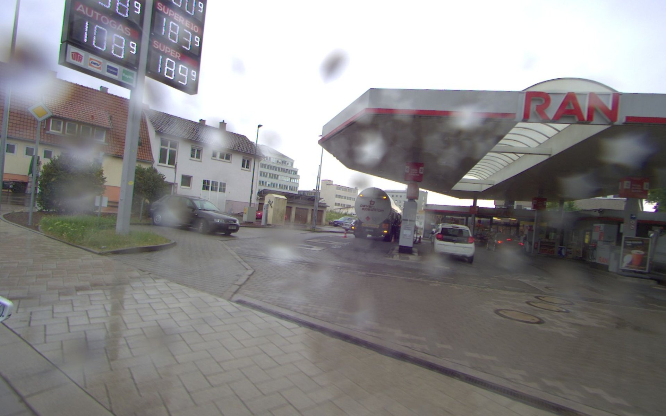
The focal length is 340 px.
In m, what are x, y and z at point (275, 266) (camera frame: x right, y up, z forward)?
(-1.46, -1.17, 8.47)

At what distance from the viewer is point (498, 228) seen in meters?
34.2

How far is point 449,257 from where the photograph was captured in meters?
15.6

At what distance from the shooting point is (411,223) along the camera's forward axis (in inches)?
544

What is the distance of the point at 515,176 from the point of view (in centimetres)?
1992

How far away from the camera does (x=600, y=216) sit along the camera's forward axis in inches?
972

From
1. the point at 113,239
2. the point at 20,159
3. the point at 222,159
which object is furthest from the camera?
the point at 222,159

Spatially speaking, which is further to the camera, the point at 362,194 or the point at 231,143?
the point at 231,143

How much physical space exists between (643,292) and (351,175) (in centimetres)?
1535

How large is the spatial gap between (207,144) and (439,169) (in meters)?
24.8

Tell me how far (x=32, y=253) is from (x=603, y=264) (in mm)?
19641

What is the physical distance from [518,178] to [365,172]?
9.84m

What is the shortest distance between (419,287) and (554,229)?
29401 millimetres

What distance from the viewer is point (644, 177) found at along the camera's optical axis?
53.8ft

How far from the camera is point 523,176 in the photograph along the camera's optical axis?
19767 millimetres

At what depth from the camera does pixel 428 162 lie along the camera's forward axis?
18456mm

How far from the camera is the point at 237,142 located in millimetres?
40630

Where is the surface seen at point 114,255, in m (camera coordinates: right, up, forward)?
(-4.51, -0.75, 7.01)

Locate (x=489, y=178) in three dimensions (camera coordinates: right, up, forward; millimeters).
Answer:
(12091, 2936, 26725)

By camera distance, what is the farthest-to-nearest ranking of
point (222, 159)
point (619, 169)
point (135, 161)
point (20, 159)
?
point (222, 159) → point (20, 159) → point (619, 169) → point (135, 161)

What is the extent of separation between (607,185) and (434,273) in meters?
16.1

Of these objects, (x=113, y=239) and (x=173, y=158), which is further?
(x=173, y=158)

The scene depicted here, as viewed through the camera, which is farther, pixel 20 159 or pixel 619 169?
pixel 20 159
